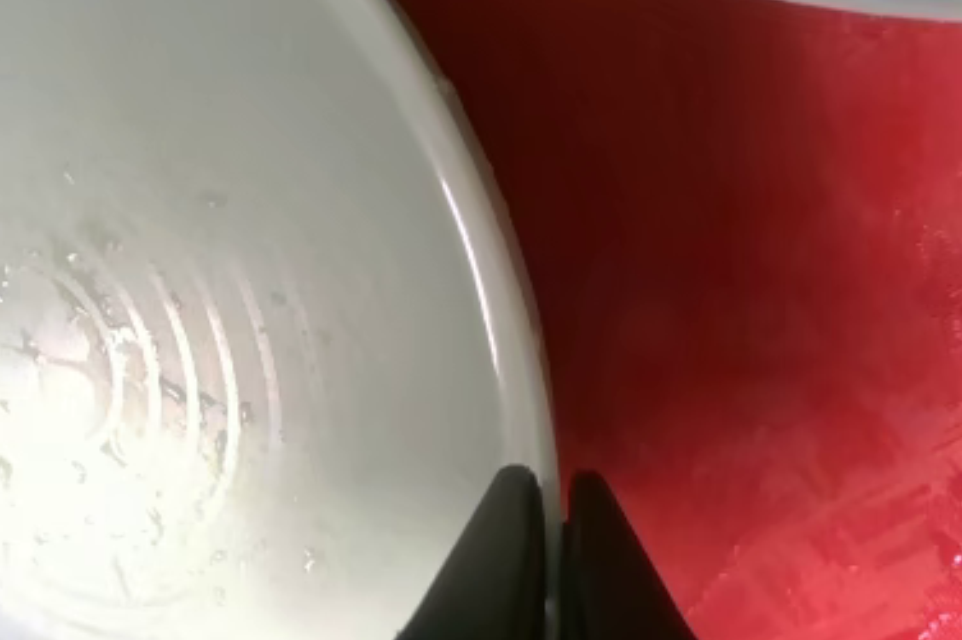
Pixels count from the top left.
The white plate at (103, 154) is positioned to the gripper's left.
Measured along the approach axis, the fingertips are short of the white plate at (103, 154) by 36 millimeters.
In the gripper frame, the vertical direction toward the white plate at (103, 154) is up.
